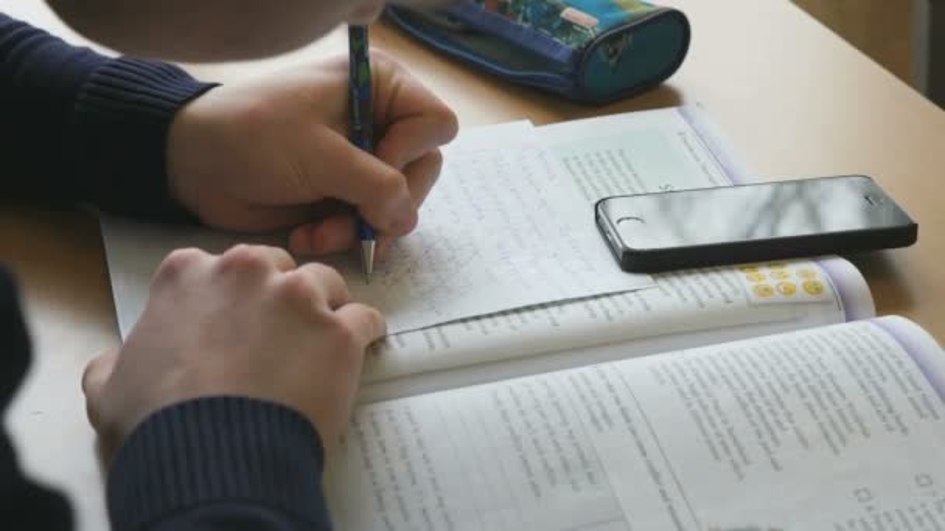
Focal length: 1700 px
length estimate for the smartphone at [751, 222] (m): 0.121
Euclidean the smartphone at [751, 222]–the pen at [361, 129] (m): 0.162
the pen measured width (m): 0.009
